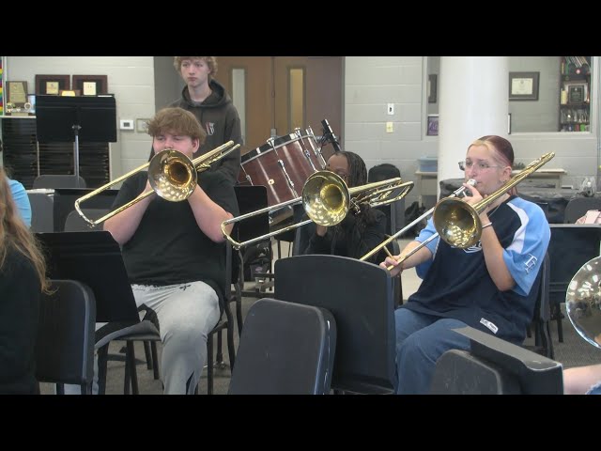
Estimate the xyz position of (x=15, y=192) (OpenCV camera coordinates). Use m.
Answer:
(-1.25, -0.15, 3.38)

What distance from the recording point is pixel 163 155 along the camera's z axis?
3143 mm

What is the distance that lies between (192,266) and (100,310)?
60 centimetres

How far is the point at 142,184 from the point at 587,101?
6.38 meters

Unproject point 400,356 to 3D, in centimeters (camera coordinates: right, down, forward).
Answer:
(34, 44, 260)

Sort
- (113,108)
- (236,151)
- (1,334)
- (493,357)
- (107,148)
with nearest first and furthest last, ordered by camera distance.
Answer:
(493,357) < (1,334) < (236,151) < (113,108) < (107,148)

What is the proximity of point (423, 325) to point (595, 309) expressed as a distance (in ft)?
3.70

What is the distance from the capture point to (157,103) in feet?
28.6

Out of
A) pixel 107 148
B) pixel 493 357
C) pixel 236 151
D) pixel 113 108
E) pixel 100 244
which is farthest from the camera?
pixel 107 148

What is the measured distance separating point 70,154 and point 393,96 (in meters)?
3.63

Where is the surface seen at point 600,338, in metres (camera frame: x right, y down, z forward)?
(0.66, 0.25, 1.68)

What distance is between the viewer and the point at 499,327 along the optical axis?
8.60ft

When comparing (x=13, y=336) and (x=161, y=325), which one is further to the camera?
(x=161, y=325)

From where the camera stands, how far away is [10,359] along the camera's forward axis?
6.58ft

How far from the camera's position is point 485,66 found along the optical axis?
590cm

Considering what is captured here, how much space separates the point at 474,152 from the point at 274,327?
1234 millimetres

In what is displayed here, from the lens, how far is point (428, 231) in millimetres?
2939

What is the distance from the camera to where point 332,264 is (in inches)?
85.0

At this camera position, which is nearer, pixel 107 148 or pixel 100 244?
pixel 100 244

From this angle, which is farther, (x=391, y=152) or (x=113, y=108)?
(x=391, y=152)

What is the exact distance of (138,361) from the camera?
4078 mm

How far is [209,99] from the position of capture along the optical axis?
4133mm

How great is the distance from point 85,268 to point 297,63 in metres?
7.04
